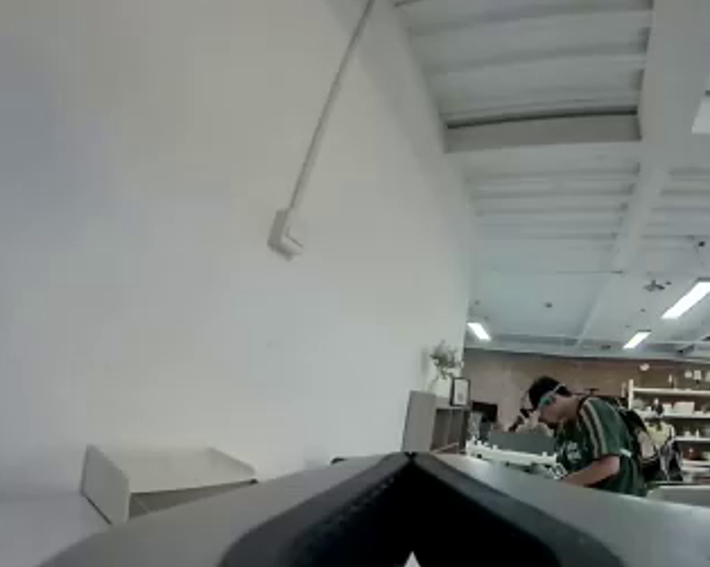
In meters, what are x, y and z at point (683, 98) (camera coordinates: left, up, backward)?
(-1.450, 0.867, -1.016)

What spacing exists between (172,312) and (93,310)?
0.142 m

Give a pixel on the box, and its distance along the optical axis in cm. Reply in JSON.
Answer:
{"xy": [159, 480], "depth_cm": 44.5}

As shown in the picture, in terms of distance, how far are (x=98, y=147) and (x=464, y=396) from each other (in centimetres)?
221.0

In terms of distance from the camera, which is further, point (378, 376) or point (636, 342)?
point (636, 342)

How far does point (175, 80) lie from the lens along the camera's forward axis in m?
0.557

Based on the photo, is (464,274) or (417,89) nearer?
(417,89)

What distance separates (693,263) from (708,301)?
98.2cm

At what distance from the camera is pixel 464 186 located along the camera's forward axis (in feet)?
7.599

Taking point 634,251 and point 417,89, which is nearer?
point 417,89

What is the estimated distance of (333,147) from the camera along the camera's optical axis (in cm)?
98.3

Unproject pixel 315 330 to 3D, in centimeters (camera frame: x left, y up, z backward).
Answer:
(11.1, -13.1, -94.6)

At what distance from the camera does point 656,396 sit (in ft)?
12.384

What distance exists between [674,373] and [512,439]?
302.0 cm

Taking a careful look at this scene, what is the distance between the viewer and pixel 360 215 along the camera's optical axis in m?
1.121

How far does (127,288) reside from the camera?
524 mm

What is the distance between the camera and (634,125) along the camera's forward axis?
4.479ft

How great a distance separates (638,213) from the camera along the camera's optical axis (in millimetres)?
1869
